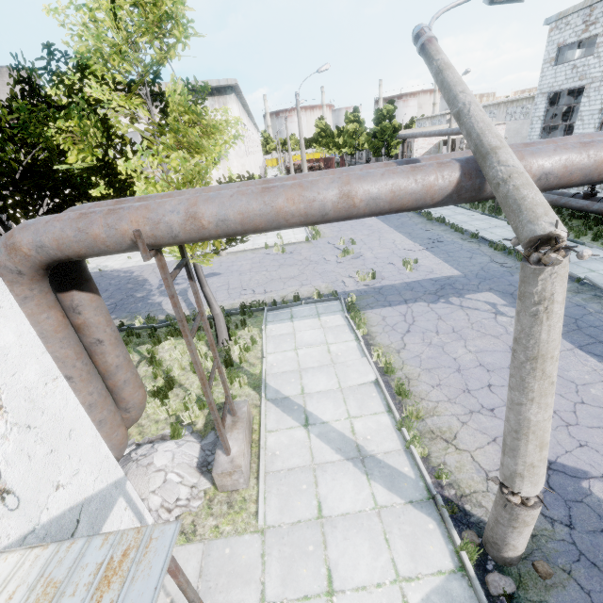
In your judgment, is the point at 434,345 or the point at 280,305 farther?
the point at 280,305

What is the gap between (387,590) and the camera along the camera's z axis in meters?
4.34

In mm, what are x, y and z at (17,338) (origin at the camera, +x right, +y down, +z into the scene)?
(-2957, 387, 3139)

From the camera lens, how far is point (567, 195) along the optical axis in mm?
17922

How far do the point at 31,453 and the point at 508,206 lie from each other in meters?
5.61

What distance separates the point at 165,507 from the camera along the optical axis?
5.61 metres

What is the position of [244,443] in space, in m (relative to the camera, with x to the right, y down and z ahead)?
(-1.16, 2.88, 6.12)

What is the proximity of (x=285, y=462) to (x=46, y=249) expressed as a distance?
18.1 ft

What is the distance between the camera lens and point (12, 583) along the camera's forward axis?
236cm

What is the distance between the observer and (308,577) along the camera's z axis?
4.57 meters

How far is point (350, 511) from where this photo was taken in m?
5.31

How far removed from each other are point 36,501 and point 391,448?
5.68 metres

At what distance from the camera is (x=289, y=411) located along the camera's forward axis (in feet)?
24.5

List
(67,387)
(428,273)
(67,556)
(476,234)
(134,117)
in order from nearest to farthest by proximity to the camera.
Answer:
(67,556), (67,387), (134,117), (428,273), (476,234)

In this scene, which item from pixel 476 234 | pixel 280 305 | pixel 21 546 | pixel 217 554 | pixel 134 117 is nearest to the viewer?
pixel 21 546

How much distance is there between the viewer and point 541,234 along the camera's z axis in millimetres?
2922

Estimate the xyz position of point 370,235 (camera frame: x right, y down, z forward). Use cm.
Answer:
(453, -434, 1970)

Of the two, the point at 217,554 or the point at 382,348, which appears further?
the point at 382,348

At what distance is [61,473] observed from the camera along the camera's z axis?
343 centimetres

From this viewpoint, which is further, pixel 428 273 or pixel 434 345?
pixel 428 273

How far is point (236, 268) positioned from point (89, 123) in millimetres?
10350

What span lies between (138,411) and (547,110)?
31.4 meters

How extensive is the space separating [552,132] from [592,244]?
16003mm
